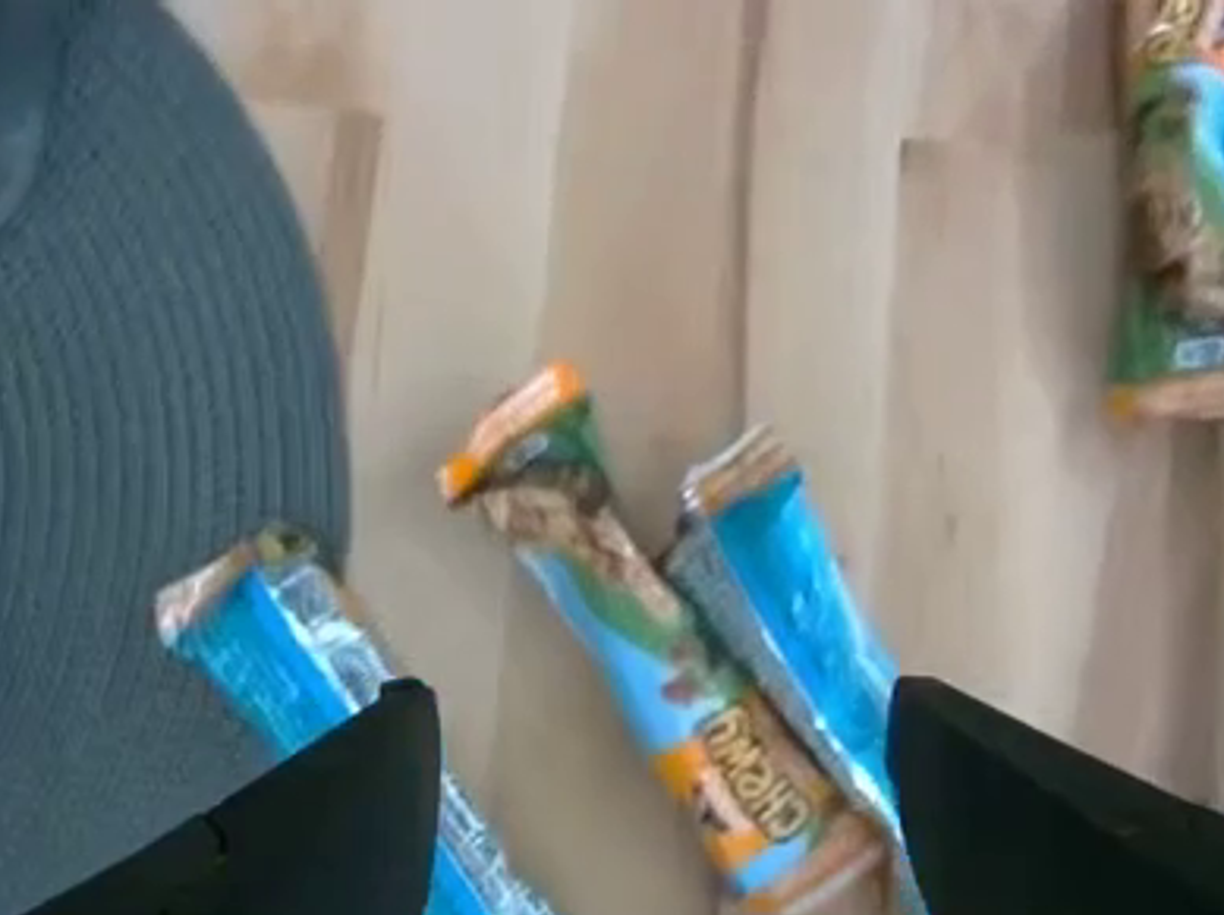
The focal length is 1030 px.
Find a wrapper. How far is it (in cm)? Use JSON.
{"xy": [791, 844], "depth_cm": 22.6}
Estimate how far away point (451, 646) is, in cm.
24.0
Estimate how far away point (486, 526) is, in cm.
24.4
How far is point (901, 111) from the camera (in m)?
0.27
